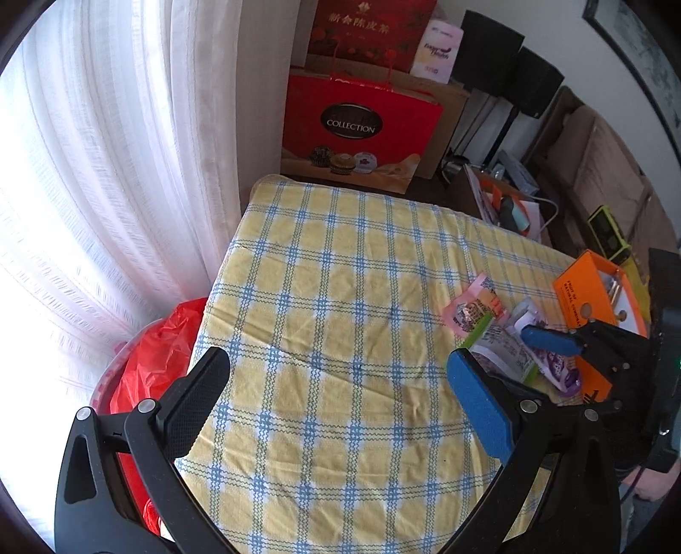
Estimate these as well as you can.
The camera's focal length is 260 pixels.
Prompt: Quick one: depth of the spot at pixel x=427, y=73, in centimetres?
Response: 43.3 centimetres

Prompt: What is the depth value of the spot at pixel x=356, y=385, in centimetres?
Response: 16.7 centimetres

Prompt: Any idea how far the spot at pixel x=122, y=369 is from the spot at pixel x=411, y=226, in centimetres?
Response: 39.8 centimetres

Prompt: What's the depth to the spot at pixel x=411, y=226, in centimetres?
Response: 26.1 centimetres

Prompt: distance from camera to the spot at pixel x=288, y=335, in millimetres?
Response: 181 millimetres

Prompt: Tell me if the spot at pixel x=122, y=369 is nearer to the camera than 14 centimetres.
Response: no

